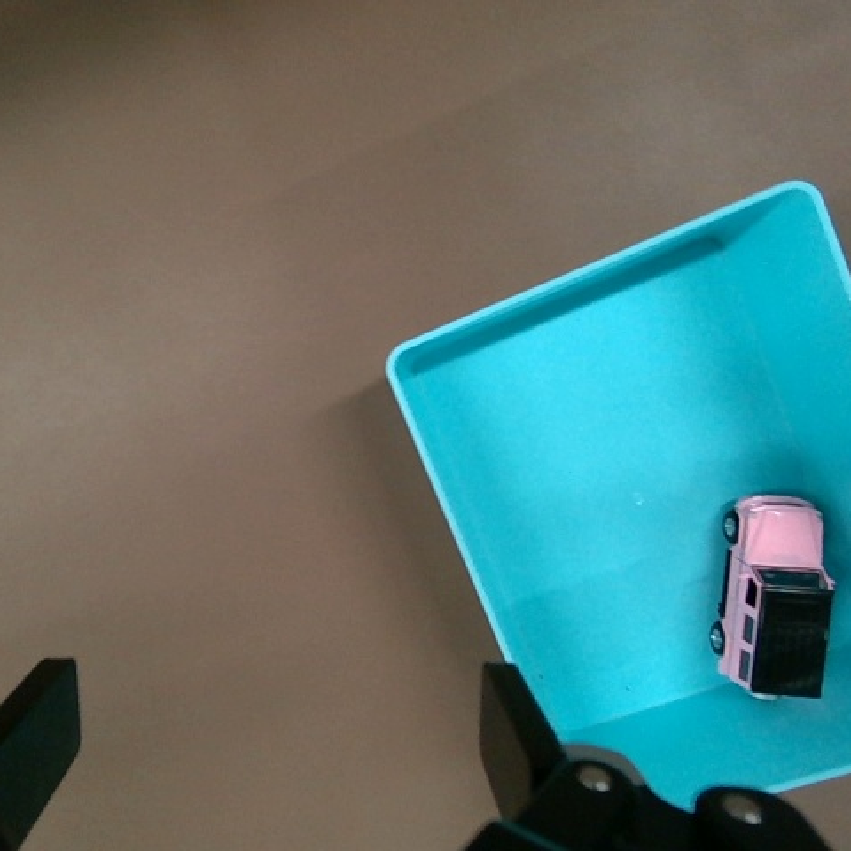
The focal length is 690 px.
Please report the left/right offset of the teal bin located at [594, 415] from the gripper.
19.8cm right
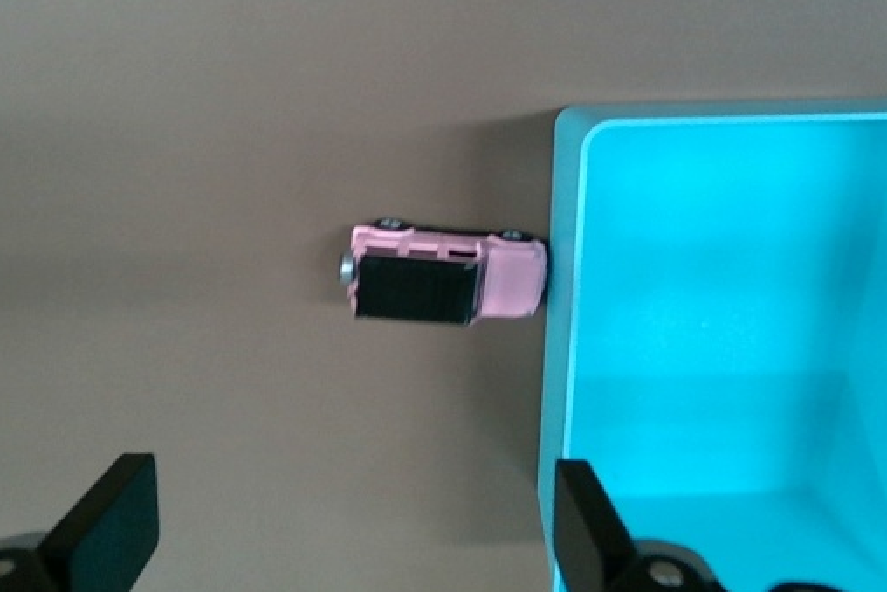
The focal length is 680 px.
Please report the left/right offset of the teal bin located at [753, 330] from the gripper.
25.6cm right
